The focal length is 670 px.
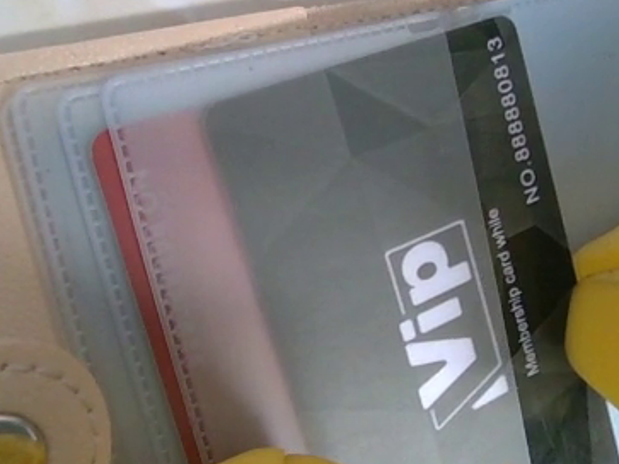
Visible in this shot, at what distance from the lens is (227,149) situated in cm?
9.0

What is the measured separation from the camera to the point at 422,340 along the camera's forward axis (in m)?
0.10

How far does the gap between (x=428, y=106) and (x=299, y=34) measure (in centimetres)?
2.2

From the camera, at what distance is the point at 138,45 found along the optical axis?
0.303 feet

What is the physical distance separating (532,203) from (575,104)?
0.02 metres

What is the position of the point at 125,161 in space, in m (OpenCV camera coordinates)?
(-0.023, -0.009, 0.084)

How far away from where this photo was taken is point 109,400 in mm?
84

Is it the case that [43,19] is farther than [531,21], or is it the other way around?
[531,21]

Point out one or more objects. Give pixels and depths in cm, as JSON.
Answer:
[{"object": "flat red card", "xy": [145, 289], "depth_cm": 8.5}, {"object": "dark grey card", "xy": [427, 289], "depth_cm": 10.4}]

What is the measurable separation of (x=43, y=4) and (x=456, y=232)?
2.67 inches

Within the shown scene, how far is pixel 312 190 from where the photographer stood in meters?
0.10

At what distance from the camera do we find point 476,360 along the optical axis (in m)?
0.11

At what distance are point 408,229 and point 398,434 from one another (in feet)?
0.10

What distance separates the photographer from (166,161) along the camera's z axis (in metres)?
0.09

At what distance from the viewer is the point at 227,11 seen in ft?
0.33

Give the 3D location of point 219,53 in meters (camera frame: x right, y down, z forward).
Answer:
(-0.013, -0.025, 0.093)
